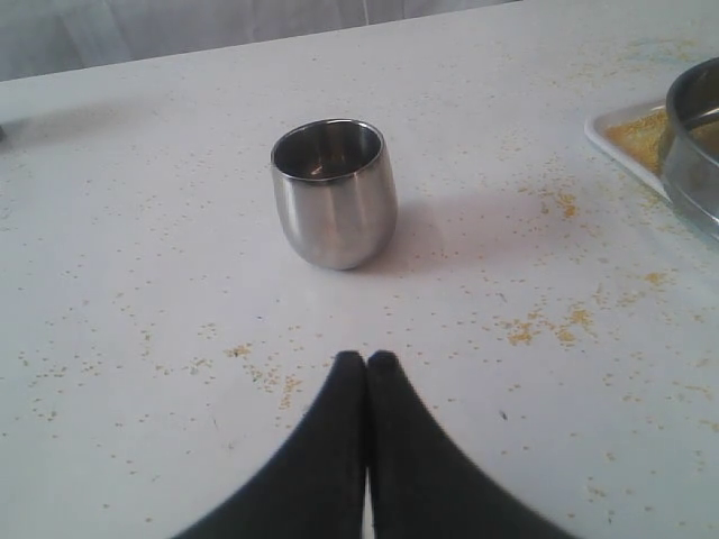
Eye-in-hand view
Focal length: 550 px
distance camera to the steel cup @ 335,208: 31cm
distance camera to point 660,445: 25cm
distance camera to point 364,386: 10cm
distance camera to point 360,366: 11cm
distance camera to point 535,181: 40cm
distance camera to point 474,421: 26cm
estimated depth of point 548,171: 41cm
